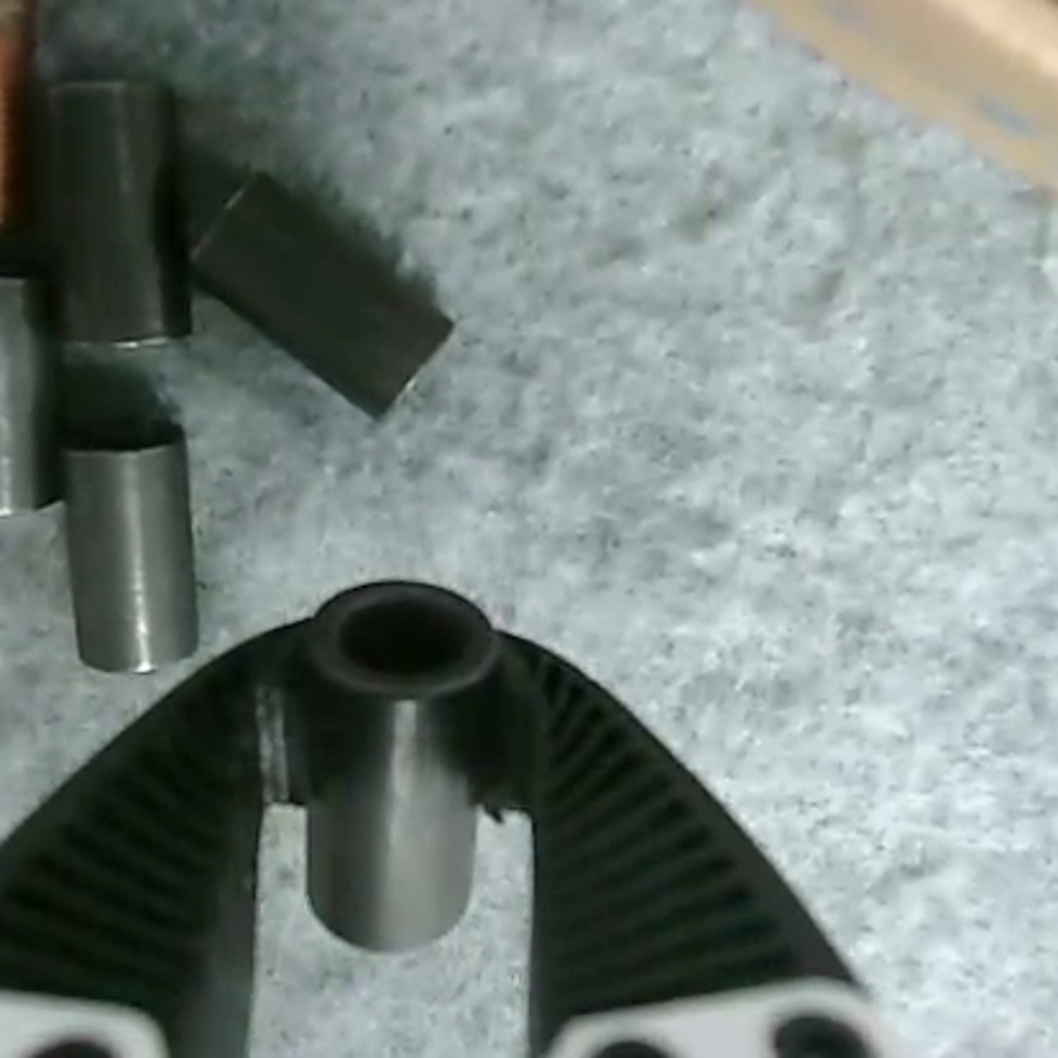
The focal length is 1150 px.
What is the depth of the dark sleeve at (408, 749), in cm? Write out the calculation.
Real span ≈ 3.9 cm
Opposite edges: (408, 586), (408, 949)
Span in the image = 949 − 586 = 363 px
Depth = focal length × real span / span in the image = 1150 × 3.9 / 363 = 12.4 cm
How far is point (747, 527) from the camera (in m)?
0.169
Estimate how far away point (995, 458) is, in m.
0.166
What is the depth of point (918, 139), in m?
0.155
